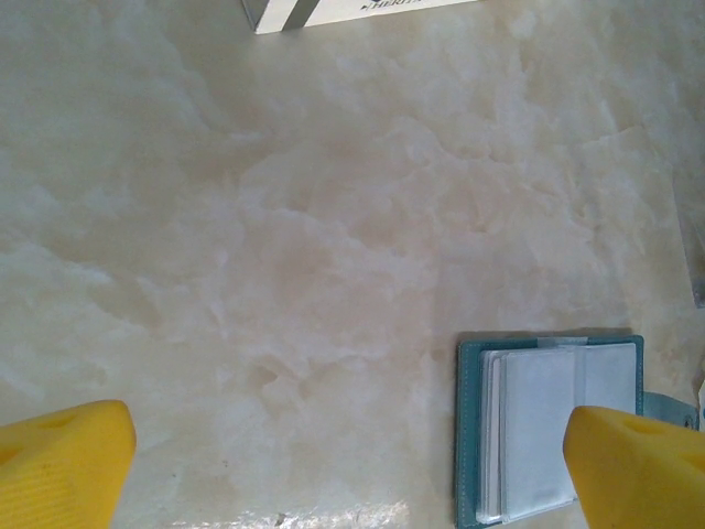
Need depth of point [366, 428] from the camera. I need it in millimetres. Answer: 216 mm.
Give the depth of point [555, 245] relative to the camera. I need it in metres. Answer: 0.275 m.
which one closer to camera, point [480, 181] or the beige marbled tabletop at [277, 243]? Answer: The beige marbled tabletop at [277, 243].
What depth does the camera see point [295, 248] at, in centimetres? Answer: 20.4 cm.
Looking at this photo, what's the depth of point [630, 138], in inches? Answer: 12.2 in.
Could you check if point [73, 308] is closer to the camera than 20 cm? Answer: Yes.
